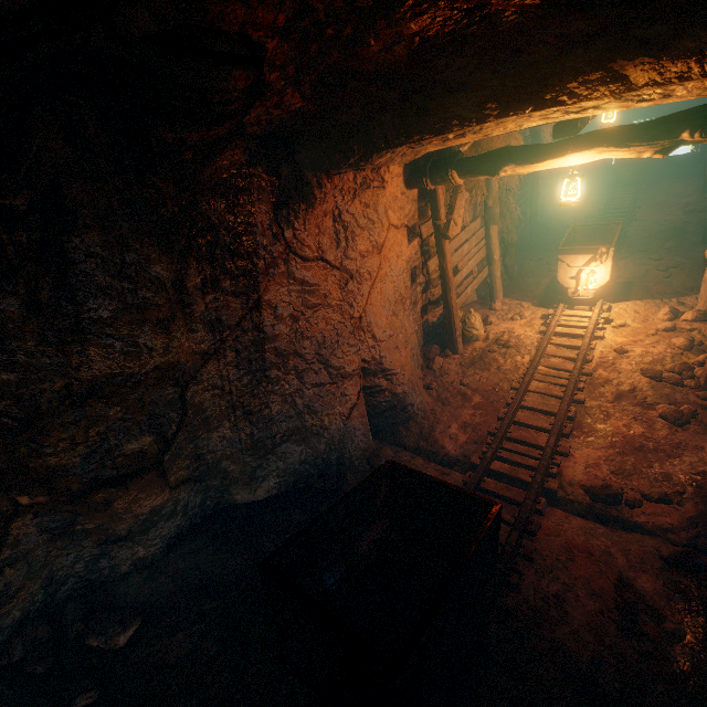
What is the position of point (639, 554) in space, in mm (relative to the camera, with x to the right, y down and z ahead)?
(3107, 2181, 3846)

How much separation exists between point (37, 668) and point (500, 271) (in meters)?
10.2

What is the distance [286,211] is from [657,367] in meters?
6.60

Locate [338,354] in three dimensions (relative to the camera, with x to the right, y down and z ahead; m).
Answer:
(-0.23, 0.01, 5.50)

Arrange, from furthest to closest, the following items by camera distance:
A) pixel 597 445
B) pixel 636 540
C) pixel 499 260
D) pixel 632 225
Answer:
pixel 632 225
pixel 499 260
pixel 597 445
pixel 636 540

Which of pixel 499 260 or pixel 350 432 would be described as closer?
pixel 350 432

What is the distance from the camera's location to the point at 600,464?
5.01 metres

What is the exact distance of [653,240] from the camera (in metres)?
10.1

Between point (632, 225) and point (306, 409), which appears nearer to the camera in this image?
point (306, 409)

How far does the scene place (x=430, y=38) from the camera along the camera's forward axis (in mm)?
1922

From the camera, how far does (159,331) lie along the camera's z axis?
3.38 m

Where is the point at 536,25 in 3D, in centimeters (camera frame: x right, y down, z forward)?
(98, -176, 190)

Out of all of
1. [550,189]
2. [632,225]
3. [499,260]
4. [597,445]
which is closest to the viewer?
[597,445]

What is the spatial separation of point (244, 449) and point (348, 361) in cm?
200

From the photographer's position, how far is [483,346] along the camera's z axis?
805 cm

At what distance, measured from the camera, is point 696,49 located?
1.99 m

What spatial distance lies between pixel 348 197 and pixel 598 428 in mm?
5236

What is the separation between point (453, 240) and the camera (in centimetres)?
743

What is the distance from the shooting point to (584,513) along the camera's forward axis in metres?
4.68

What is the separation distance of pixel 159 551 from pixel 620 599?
4932mm

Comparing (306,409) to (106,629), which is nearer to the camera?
(106,629)

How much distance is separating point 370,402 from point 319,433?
4.42 feet

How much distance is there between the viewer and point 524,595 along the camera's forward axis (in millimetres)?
3598
